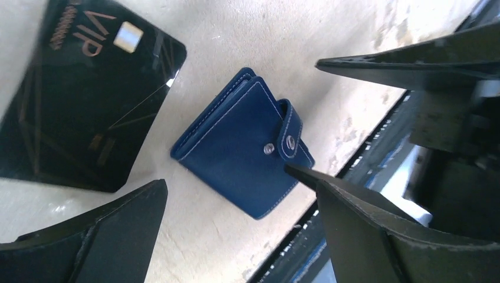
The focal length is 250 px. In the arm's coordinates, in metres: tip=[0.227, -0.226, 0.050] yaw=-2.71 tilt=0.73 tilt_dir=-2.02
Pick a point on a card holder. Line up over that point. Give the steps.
Card holder: at (234, 147)
Going straight down, the gripper lands at: (216, 165)
Gap right in the image ≈ 0.014 m
Gap up in the image ≈ 0.010 m
Image right, in the arm's axes = (cos(yaw), sin(yaw)) = (cos(-2.71), sin(-2.71)) = (-0.908, -0.418)
Image up, in the arm's axes = (-sin(yaw), cos(yaw)) = (0.418, -0.908)
Move = gap right * image right + gap up * image up = 0.014 * (-0.908, -0.418) + 0.010 * (0.418, -0.908) = (-0.009, -0.015) m
New position = tip + move = (0.227, -0.226) + (-0.009, -0.015) = (0.218, -0.241) m
Distance to move = sqrt((-0.009)^2 + (-0.015)^2) = 0.017 m
Lined up already (within 0.02 m)? 0.017 < 0.02, so yes
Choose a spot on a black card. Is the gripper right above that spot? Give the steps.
Black card: at (108, 60)
Going straight down, the gripper lands at: (216, 165)
Gap right in the image ≈ -0.052 m
Gap up in the image ≈ 0.070 m
Image right, in the arm's axes = (cos(yaw), sin(yaw)) = (cos(-2.71), sin(-2.71)) = (-0.908, -0.418)
Image up, in the arm's axes = (-sin(yaw), cos(yaw)) = (0.418, -0.908)
Move = gap right * image right + gap up * image up = -0.052 * (-0.908, -0.418) + 0.070 * (0.418, -0.908) = (0.076, -0.042) m
New position = tip + move = (0.227, -0.226) + (0.076, -0.042) = (0.303, -0.268) m
Distance to move = sqrt(0.076^2 + (-0.042)^2) = 0.087 m
Lined up (within 0.02 m)? 0.087 >= 0.02, so no
